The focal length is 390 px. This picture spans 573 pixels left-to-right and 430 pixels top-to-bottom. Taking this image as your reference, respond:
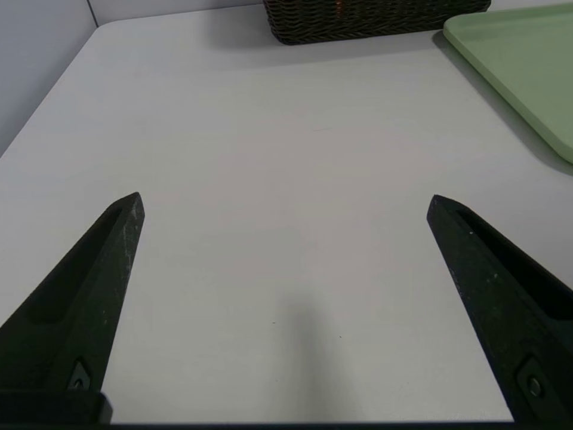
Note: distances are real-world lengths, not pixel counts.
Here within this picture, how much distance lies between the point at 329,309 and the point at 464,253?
0.11 meters

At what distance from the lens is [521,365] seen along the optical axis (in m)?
0.08

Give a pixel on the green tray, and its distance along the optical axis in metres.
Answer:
[548,78], 0.353 metres

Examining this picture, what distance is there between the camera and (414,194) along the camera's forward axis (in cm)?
26.0

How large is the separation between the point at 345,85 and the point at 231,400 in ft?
0.97

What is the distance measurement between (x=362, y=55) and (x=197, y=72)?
0.579ft

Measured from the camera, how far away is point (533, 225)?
237mm

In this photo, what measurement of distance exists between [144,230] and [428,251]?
0.580 ft

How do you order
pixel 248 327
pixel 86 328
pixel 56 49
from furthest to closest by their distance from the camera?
pixel 56 49 → pixel 248 327 → pixel 86 328

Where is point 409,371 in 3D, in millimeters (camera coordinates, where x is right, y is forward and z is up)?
(55, 178, -71)

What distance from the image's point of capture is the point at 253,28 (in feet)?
1.61

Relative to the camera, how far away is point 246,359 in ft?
0.60

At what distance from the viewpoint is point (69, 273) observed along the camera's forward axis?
0.266ft

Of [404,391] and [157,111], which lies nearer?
[404,391]

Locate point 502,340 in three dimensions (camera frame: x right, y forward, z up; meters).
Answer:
(0.048, 0.090, -0.028)

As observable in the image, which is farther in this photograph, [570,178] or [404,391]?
[570,178]

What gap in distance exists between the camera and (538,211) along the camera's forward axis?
0.802ft

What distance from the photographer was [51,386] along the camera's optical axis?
6.0 cm
